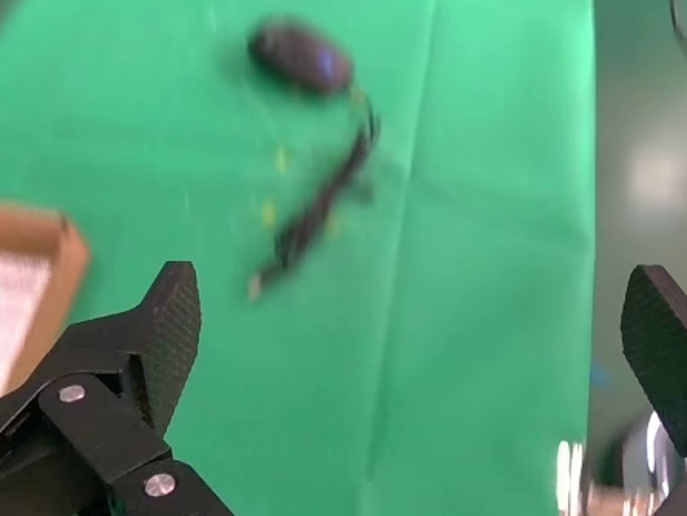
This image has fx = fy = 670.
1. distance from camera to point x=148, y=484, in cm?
It's roughly 9.0 cm from the lens.
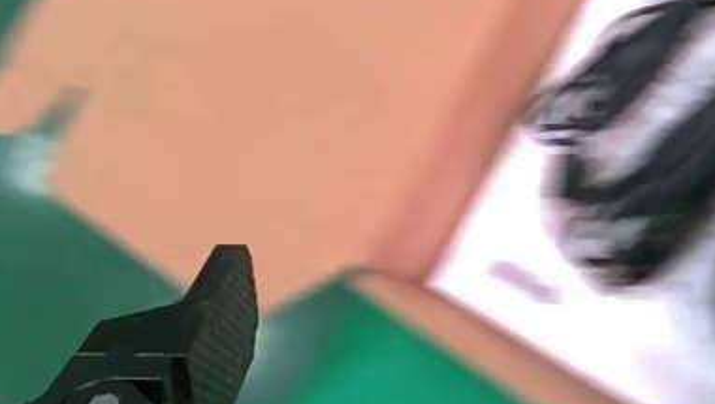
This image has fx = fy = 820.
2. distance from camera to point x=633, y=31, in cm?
It's roughly 34.1 cm from the lens.
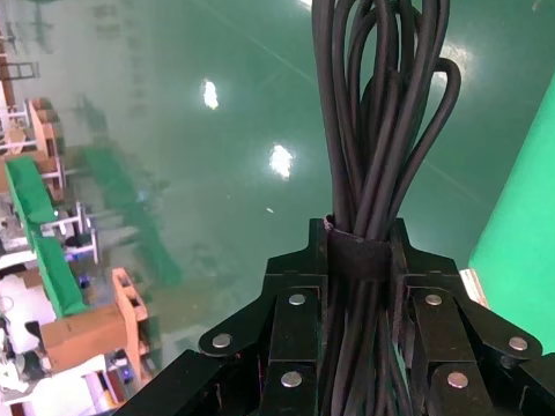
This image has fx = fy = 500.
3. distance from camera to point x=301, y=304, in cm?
It's roughly 11.9 cm from the lens.
